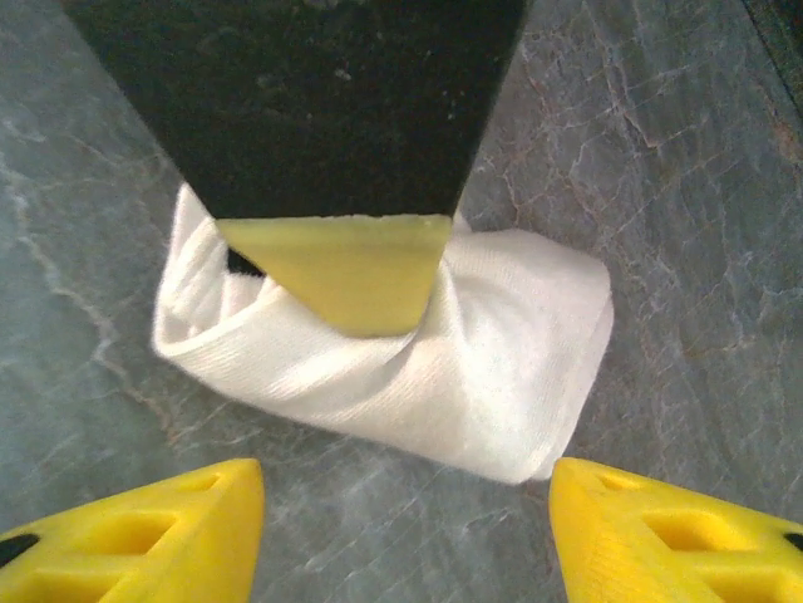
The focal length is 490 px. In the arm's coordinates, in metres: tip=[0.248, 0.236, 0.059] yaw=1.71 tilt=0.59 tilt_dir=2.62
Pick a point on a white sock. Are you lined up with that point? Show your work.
White sock: at (489, 358)
Going straight down, the gripper lands at: (380, 456)
Error right in the image ≈ 0.020 m
Error up in the image ≈ 0.022 m
Image right, in the arm's axes = (cos(yaw), sin(yaw)) = (cos(1.71), sin(1.71)) = (-0.139, 0.990)
Image up, in the arm's axes = (-sin(yaw), cos(yaw)) = (-0.990, -0.139)
Move = error right × image right + error up × image up = 0.020 × (-0.139, 0.990) + 0.022 × (-0.990, -0.139) = (-0.025, 0.017) m
Target = tip + move = (0.248, 0.236) + (-0.025, 0.017) = (0.223, 0.253) m
Length of the move = √((-0.025)² + 0.017²) = 0.030 m
Lined up (within 0.02 m)? 0.030 ≥ 0.02, so no
